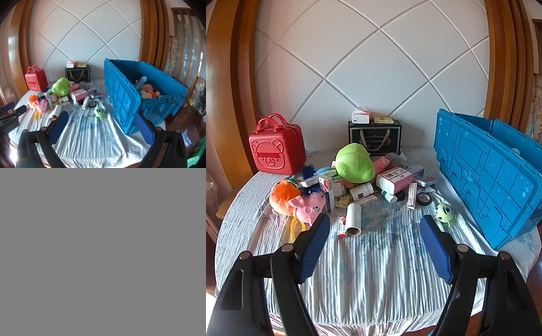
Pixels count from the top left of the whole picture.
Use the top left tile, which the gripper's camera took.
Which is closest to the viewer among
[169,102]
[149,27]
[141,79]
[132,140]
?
[169,102]

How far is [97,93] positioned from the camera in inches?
26.51

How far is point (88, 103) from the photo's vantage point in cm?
57.4

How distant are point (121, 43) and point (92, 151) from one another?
1026 millimetres

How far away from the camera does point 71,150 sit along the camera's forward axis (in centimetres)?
28.3

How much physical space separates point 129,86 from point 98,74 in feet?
2.493

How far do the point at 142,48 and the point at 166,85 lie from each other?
57.6 cm

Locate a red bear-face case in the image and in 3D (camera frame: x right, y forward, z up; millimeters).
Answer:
(36,80), at (-646, 587, 77)

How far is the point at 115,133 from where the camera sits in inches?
15.15

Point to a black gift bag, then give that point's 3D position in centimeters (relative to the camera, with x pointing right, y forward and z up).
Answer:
(77, 75), at (-25.2, 82.4, 13.2)

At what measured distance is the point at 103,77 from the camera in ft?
3.324

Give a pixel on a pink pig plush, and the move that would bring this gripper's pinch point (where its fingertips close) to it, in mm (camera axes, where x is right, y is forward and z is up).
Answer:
(41, 104), offset (-434, 314, -79)

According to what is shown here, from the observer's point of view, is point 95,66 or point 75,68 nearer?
point 75,68

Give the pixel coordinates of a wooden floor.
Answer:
(180, 122)

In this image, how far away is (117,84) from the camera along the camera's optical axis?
0.338 metres

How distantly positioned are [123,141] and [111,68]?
41.3 centimetres

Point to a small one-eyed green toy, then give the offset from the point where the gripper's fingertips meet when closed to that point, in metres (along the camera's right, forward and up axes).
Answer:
(99, 112), offset (-0.015, 0.342, -0.110)

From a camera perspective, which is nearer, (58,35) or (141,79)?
(141,79)

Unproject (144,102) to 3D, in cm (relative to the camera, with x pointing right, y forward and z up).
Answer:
(11.9, 19.9, -3.9)

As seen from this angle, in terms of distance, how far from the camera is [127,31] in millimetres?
739

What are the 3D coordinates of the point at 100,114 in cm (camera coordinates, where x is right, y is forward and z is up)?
(-0.4, 47.1, -16.4)

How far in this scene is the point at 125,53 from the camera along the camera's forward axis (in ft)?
2.933

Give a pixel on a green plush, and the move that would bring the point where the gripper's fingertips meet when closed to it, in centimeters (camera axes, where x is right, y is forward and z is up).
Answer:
(60, 86), offset (-29.4, 38.8, 4.6)
